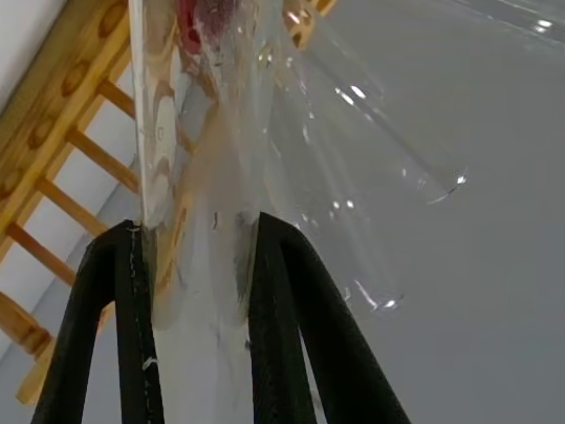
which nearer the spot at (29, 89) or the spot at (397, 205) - The spot at (29, 89)
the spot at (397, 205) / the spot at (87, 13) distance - 27.2 centimeters
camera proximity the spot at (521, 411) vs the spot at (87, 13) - The spot at (87, 13)
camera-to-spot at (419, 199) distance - 49.0 centimeters
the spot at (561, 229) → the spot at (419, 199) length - 8.7 centimeters
